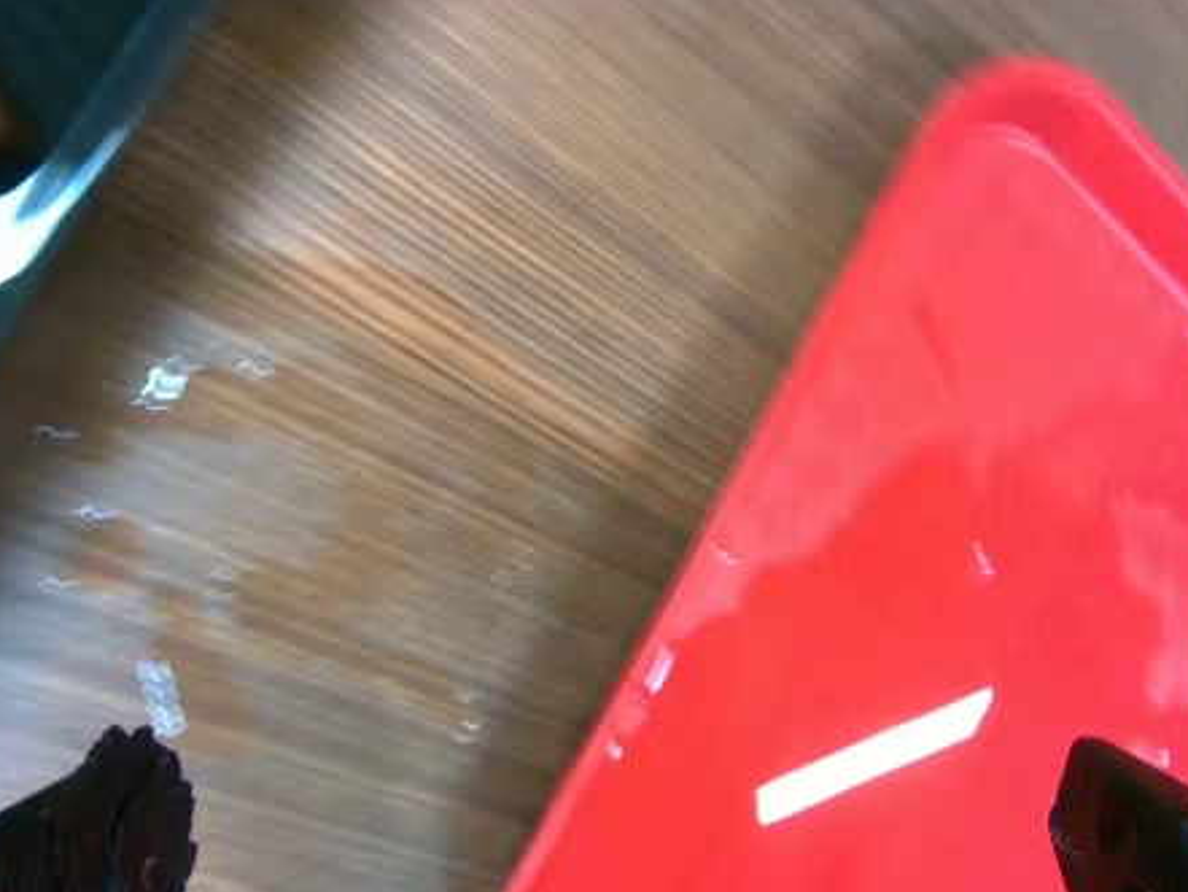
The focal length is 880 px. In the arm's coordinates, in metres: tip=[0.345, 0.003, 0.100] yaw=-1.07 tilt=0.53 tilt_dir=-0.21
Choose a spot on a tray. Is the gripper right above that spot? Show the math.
Tray: at (1089, 518)
Spot straight below the gripper: (438, 597)
Error right in the picture ~ 0.199 m
Error up in the picture ~ 0.012 m
Picture right, in the arm's axes = (cos(yaw), sin(yaw)) = (cos(-1.07), sin(-1.07)) = (0.480, -0.877)
Picture up, in the arm's axes = (-sin(yaw), cos(yaw)) = (0.877, 0.480)
Move = error right * picture right + error up * picture up = 0.199 * (0.480, -0.877) + 0.012 * (0.877, 0.480) = (0.106, -0.169) m
Target = tip + move = (0.345, 0.003) + (0.106, -0.169) = (0.451, -0.166) m
Length of the move = sqrt(0.106**2 + (-0.169)**2) = 0.199 m
Lined up (within 0.02 m)? 0.199 >= 0.02, so no
